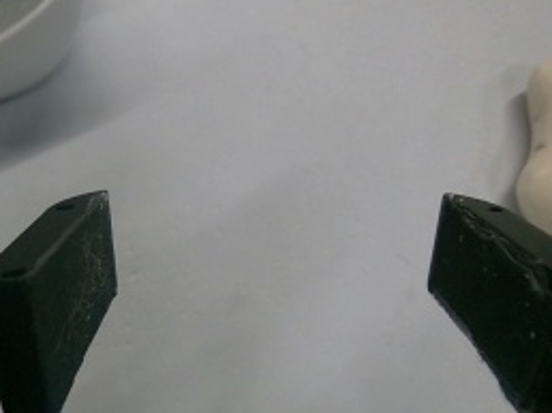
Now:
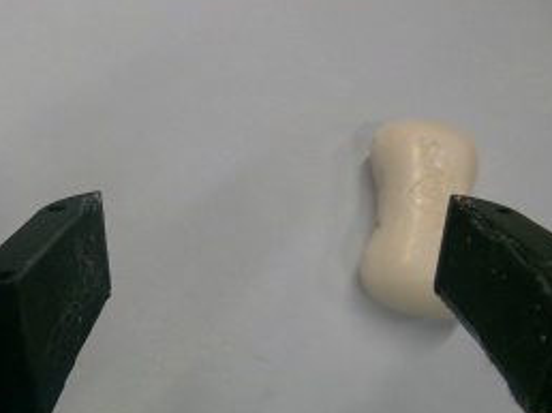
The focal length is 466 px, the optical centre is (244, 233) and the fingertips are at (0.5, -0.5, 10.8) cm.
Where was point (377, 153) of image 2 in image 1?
[540, 83]
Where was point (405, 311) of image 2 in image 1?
out of view
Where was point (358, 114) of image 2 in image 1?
[508, 56]
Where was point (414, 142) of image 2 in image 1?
out of view
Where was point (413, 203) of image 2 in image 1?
out of view
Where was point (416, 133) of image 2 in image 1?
out of view
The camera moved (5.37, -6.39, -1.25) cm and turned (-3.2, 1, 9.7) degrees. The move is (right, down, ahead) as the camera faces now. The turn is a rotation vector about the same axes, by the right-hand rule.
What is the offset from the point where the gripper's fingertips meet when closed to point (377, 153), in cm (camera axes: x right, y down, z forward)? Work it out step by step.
In image 1: (540, 83)
Lens distortion: small
Corrected for the turn = (540, 83) rotated by (3.2, -1, -9.7) degrees = (503, 7)
Disparity in y = 7 - 153 = -146 px
Pixels from centre = 7 - 233 = -226 px
Depth = (focal length * move down - pixels from centre * move ahead) / disparity = (466 * (-6.39) - (-226) * (-1.25)) / (-146) = (-2977.74 - 282.5) / (-146) = -3260.24 / (-146) = 22.3 cm
Right of the camera = (x - centre x) * depth / focal length = (377 - 244) * 22.3 / 466 = 6.4 cm
Down from the camera = (y - centre y) * depth / focal length = (153 - 233) * 22.3 / 466 = -3.8 cm
From the fingertips = (right, down, depth) - fingertips = (6.4, -3.8, 22.3) - (0.5, -0.5, 10.8) = (5.9, -3.3, 11.5) cm
If I closed now, would that point be between the fingertips? no
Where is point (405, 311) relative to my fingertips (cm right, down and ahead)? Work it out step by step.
In image 1: out of view, so can't triangulate
Estimated depth ~ 19.6 cm
Right of the camera = (x - centre x) * depth / focal length = (405 - 244) * 19.6 / 466 = 6.8 cm
Down from the camera = (y - centre y) * depth / focal length = (311 - 233) * 19.6 / 466 = 3.3 cm
From the fingertips = (right, down, depth) - fingertips = (6.8, 3.3, 19.6) - (0.5, -0.5, 10.8) = (6.3, 3.8, 8.8) cm
If I closed now, would that point be between the fingertips? no
